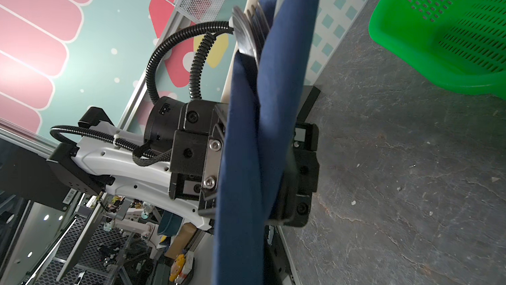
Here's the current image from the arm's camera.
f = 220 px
(1) Compute the distance along the gripper's forward axis from the finger tips to the green basket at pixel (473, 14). Give it in cm.
Solution: 27.8
(2) Compute the displacement from the fingertips to the blue cloth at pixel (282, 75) in the end-effector frame. Give it in cm. Positive means right and up and forward.
Solution: [1.2, 6.6, 0.7]
(3) distance left right from fingers to the green basket (cm)? Use signs: + is right.
Solution: 32.5
